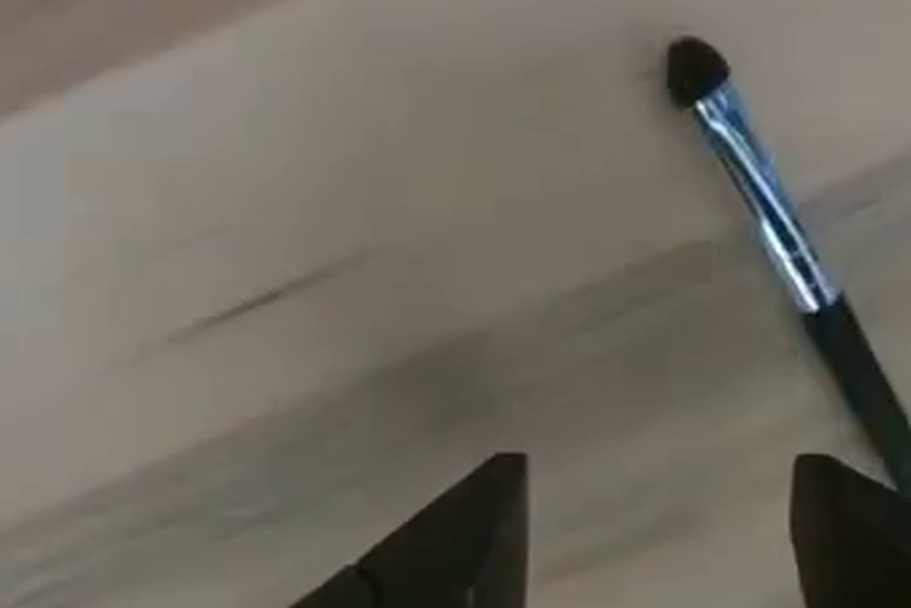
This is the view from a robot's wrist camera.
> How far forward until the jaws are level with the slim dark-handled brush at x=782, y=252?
The slim dark-handled brush at x=782, y=252: 0.4 in.
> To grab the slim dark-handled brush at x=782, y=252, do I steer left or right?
Right, no doubt.
